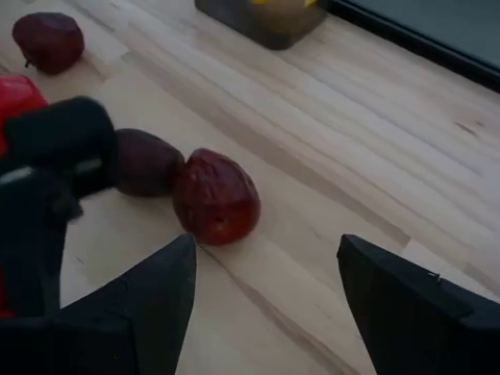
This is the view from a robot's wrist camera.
- Suppose the red pepper at pixel (1, 95) stays put and the gripper edges left from the camera's view. Does the gap between them shrink? Answer in JSON.
- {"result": "yes"}
- If the image is cropped to the columns between its left edge and the darker maroon fruit at pixel (151, 160)'s center, is the red pepper at pixel (1, 95)'s center inside the crop? Answer in JSON.
- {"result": "yes"}
